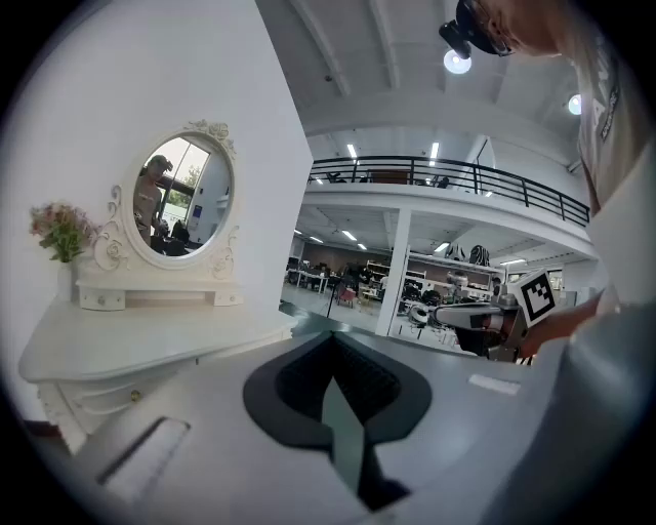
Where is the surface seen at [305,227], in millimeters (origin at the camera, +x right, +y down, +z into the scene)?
(-713, -1000, 4637)

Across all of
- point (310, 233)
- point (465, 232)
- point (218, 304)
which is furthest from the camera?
point (310, 233)

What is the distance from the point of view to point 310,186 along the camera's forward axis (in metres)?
3.576

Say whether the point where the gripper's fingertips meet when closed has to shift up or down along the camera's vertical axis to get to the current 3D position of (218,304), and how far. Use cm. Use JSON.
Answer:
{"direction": "down", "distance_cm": 15.6}

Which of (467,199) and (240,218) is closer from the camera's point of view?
(240,218)

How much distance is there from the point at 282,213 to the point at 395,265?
7.118 ft

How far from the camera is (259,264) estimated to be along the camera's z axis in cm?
101.6

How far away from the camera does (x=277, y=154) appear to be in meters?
0.933

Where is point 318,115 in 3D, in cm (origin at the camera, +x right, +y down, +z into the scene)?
(-30.3, -397.1, 333.2)

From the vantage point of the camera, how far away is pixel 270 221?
1.035m

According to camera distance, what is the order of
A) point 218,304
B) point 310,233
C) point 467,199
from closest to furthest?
point 218,304
point 467,199
point 310,233

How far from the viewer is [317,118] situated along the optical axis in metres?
3.427

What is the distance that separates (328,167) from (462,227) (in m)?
3.545

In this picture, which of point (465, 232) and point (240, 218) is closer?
point (240, 218)

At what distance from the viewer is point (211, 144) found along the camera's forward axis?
1.746 ft

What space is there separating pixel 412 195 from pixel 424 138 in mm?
2809

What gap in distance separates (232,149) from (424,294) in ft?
10.416

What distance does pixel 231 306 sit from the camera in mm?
685

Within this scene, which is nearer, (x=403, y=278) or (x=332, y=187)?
(x=403, y=278)

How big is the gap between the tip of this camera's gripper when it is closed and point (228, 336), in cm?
51.0

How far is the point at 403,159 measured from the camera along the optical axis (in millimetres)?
2926

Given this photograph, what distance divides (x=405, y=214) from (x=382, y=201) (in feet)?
1.708

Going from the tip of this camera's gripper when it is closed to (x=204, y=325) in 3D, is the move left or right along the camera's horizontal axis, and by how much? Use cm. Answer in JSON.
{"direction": "left", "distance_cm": 44.7}

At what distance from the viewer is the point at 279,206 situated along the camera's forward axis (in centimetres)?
109.0

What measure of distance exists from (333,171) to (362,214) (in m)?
1.310

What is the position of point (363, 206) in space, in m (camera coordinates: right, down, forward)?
(0.704, -1.103, 3.071)

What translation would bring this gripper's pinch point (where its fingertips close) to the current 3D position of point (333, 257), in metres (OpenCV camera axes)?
(0.136, -0.117, 5.027)
